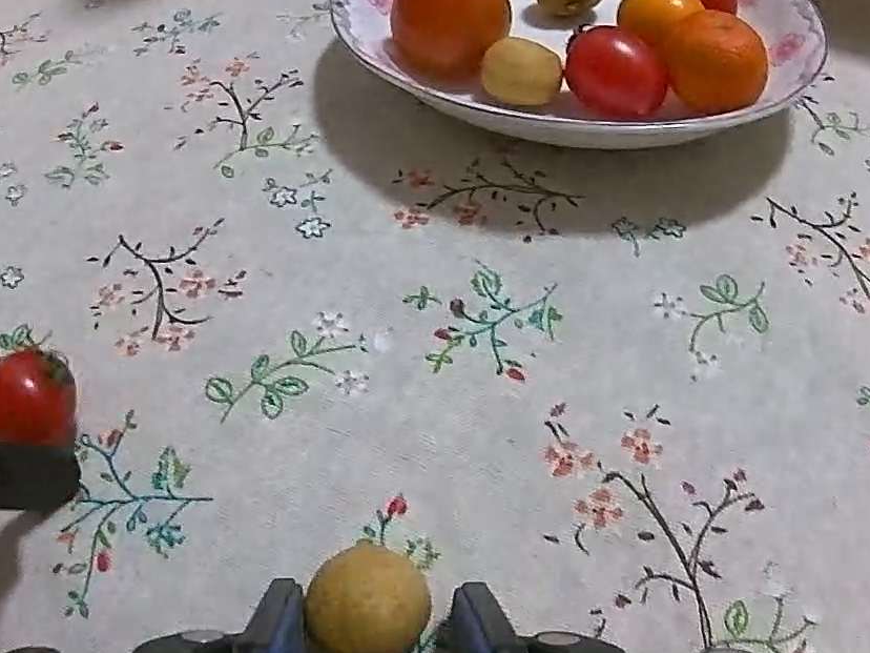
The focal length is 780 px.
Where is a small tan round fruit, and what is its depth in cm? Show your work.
Position in the image: (369, 606)
Endpoints: (315, 574), (416, 644)
Span in the image = sqrt((416 - 315)^2 + (644 - 574)^2) = 123 px
True span: about 2.3 cm
Depth = focal length * true span / span in the image = 780 * 2.3 / 123 = 14.6 cm
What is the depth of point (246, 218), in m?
0.245
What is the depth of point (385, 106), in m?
0.267
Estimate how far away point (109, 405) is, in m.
0.212
